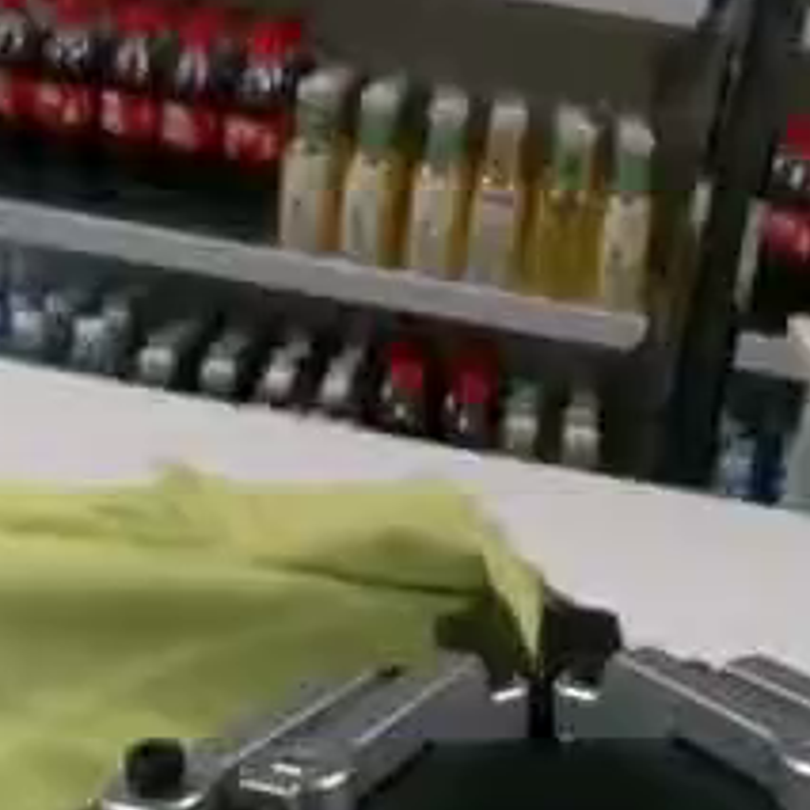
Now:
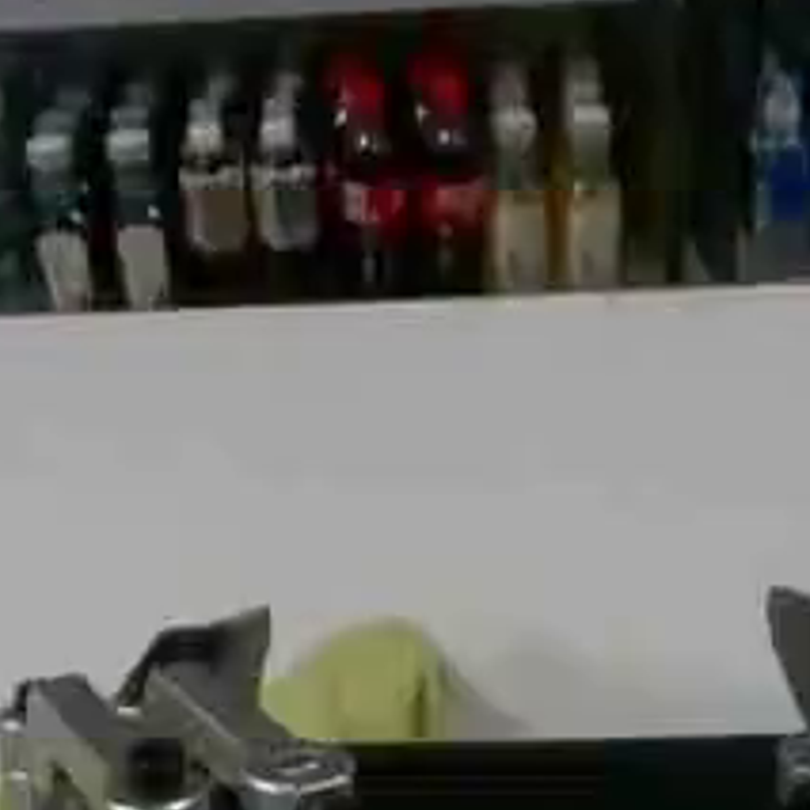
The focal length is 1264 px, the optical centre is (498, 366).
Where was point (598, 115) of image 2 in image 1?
[590, 435]
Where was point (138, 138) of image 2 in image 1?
[227, 368]
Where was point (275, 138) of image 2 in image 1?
[333, 393]
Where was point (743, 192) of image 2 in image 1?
hidden
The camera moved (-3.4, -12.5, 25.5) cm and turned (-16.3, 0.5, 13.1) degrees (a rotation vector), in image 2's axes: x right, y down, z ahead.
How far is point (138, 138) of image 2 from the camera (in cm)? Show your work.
Same point in image 1: (227, 368)
Lens distortion: small
With the camera's turn undone = (227, 368) rotated by (16.3, -0.5, -13.1) degrees = (172, 68)
Disparity in y = 68 − 138 = -70 px
Pixels from centre = 68 − 366 = -298 px
Depth = (focal length × move down − pixels from centre × move ahead) ÷ disparity = (1264 × (-12.5) − (-298) × 25.5) ÷ (-70) = (-15800 − (-7599)) ÷ (-70) = -8201 ÷ (-70) = 117.2 cm
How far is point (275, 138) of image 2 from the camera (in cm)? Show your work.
Same point in image 1: (333, 393)
Lens distortion: small
With the camera's turn undone = (333, 393) rotated by (16.3, -0.5, -13.1) degrees = (285, 69)
Disparity in y = 69 − 138 = -69 px
Pixels from centre = 69 − 366 = -297 px
Depth = (focal length × move down − pixels from centre × move ahead) ÷ disparity = (1264 × (-12.5) − (-297) × 25.5) ÷ (-69) = (-15800 − (-7573.5)) ÷ (-69) = -8226.5 ÷ (-69) = 119.2 cm
